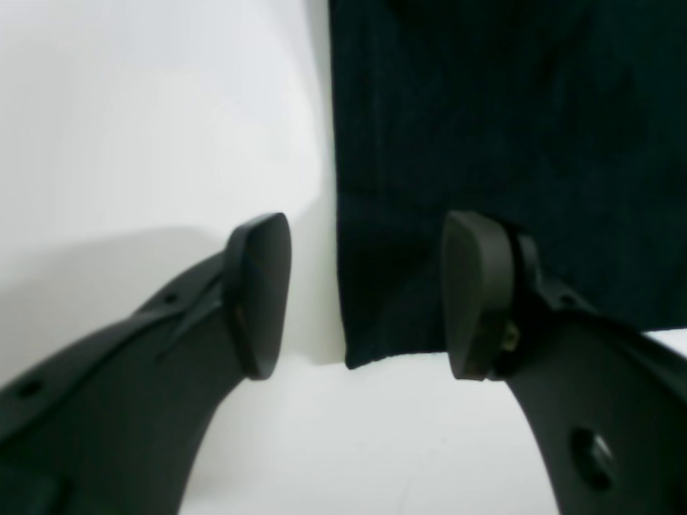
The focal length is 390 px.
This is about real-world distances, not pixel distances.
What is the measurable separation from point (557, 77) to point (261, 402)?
0.171m

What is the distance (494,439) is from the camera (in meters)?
0.146

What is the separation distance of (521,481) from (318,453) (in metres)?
0.081

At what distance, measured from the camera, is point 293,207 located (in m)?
0.144

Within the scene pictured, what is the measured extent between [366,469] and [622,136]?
0.168 m

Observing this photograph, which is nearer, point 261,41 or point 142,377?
point 142,377

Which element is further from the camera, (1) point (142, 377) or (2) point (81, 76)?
(2) point (81, 76)

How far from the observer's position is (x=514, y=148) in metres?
0.144

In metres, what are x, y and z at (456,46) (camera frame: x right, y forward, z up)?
(0.043, 0.144, 0.080)

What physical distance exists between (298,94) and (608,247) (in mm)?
131

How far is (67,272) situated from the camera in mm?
147

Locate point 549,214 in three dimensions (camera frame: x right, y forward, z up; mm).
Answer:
(78, 141, 16)

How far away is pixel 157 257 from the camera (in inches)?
5.74

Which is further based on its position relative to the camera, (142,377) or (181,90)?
(181,90)

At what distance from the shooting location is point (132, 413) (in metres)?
0.066

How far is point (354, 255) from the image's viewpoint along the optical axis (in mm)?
144

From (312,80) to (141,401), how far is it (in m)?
0.118

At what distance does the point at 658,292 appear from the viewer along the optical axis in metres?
0.148

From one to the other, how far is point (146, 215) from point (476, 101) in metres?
0.130

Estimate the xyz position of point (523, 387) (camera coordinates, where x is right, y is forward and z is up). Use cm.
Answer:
(4.0, 8.2, -2.9)

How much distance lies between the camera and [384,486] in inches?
5.81
